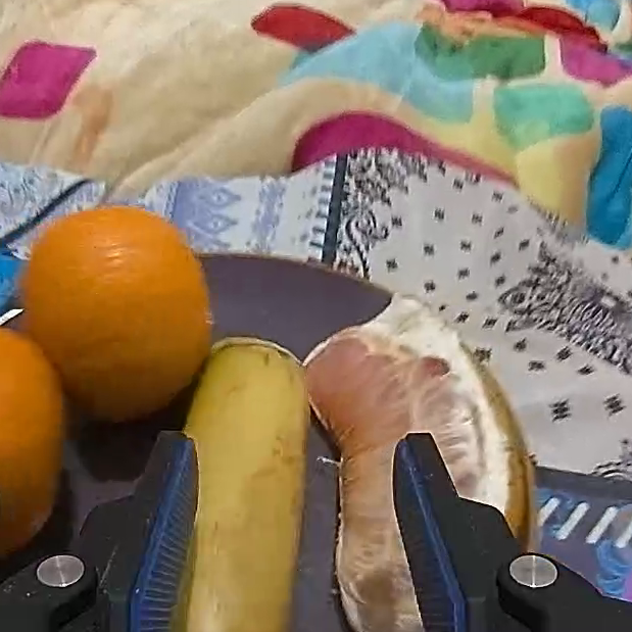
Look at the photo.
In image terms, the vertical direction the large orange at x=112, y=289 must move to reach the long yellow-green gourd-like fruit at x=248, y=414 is down.
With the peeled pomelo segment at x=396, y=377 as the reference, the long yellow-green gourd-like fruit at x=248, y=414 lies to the left in the picture.
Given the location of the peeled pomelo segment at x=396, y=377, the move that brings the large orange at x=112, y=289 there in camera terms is 7.8 centimetres right, 2.5 centimetres down and 2.0 centimetres forward.
